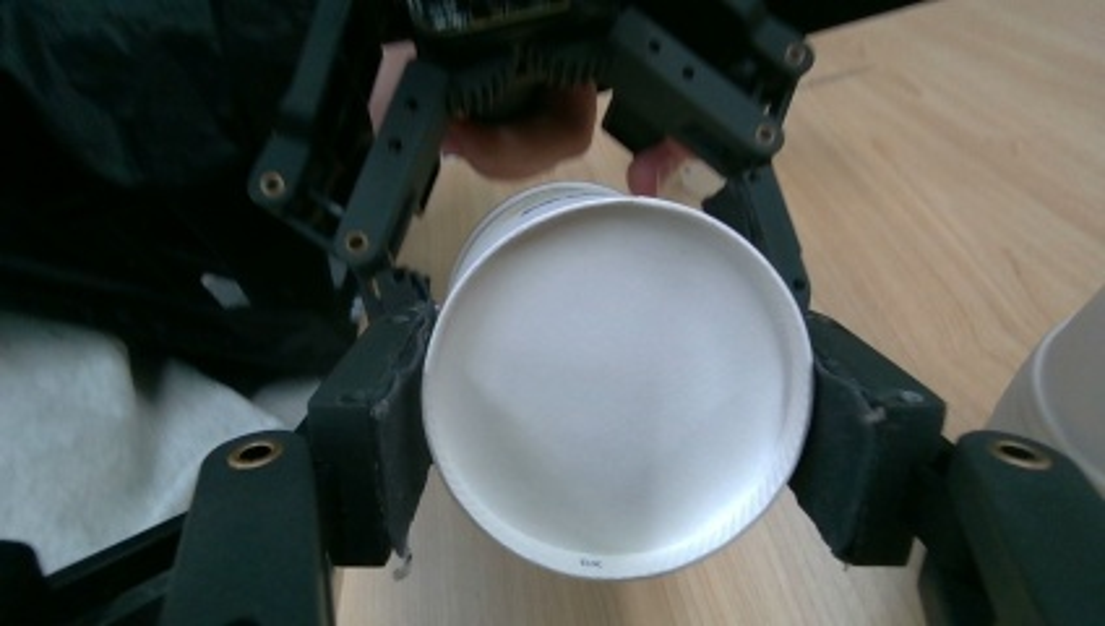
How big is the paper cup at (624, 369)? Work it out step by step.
Real size ≈ 5.5 cm
Edges: (557, 571), (678, 207)
Size in the image = √((678 − 557)² + (571 − 207)²) = 384 px
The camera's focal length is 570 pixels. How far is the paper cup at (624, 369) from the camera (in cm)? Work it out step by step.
Distance = focal length × real size ÷ size in the image = 570 × 5.5 ÷ 384 = 8.2 cm
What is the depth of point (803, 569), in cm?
20.8
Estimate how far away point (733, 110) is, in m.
0.13
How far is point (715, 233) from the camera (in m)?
0.08
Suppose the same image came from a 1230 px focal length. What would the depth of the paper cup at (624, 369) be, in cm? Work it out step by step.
Distance = focal length × real size ÷ size in the image = 1230 × 5.5 ÷ 384 = 17.6 cm
